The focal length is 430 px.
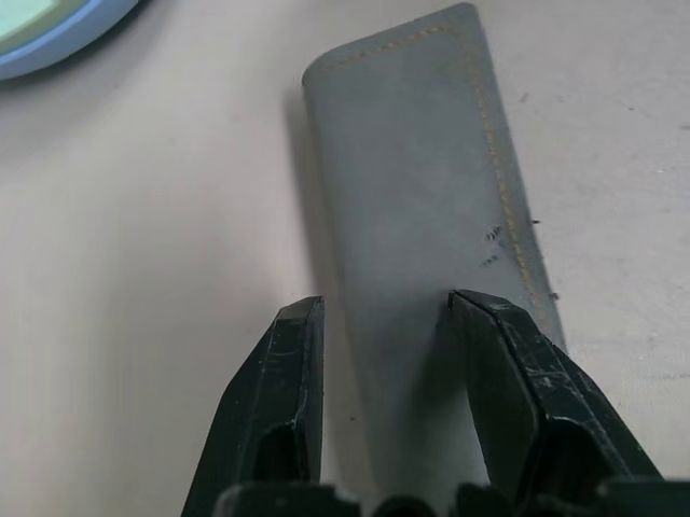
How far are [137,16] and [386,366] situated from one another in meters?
0.17

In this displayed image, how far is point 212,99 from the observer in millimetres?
157

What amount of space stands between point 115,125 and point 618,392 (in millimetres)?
195

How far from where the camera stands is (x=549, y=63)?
0.13 metres

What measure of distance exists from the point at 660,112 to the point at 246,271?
0.14 metres

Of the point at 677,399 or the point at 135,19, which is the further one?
the point at 135,19

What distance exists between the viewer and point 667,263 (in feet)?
0.40

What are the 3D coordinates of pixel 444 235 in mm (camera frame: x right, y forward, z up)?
(26, 110, 6)

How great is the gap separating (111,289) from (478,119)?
0.456 feet

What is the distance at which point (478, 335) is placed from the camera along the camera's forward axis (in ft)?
0.28

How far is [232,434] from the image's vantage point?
6.1cm

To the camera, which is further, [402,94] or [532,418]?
[402,94]

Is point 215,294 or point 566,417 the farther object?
point 215,294

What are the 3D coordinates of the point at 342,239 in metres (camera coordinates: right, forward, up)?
(-0.001, 0.123, 0.006)

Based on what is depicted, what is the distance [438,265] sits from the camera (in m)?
0.11

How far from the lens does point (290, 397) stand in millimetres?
65

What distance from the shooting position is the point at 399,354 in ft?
0.35
